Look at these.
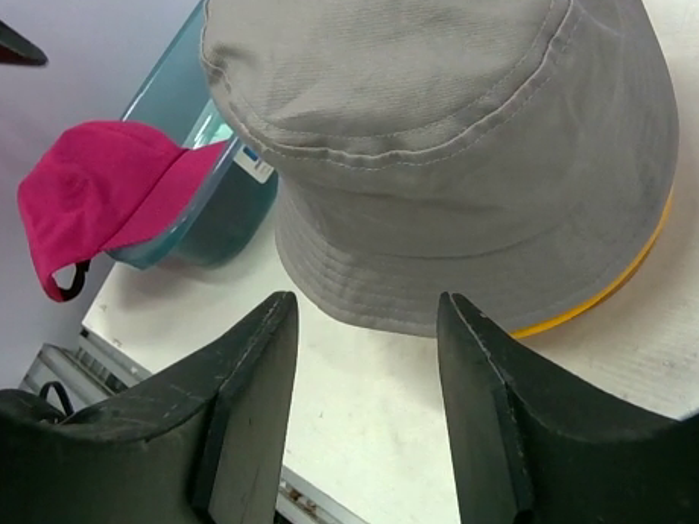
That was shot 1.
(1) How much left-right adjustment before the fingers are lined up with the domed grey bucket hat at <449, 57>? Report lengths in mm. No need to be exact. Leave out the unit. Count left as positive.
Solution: -28
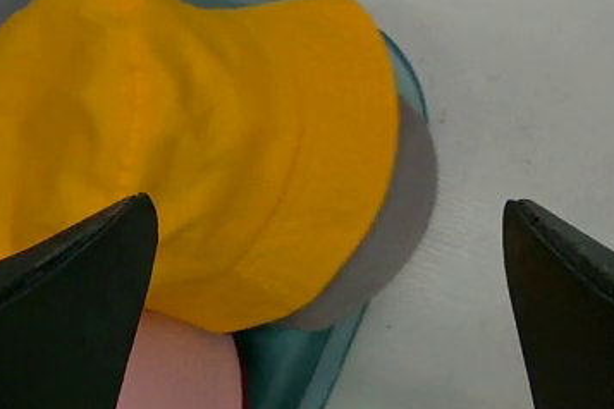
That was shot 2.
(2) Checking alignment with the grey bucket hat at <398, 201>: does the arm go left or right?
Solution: right
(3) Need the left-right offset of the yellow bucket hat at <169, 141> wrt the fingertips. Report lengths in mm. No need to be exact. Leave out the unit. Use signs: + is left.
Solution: +72
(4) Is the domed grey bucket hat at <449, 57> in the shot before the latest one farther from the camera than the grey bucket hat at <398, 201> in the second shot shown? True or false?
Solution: False
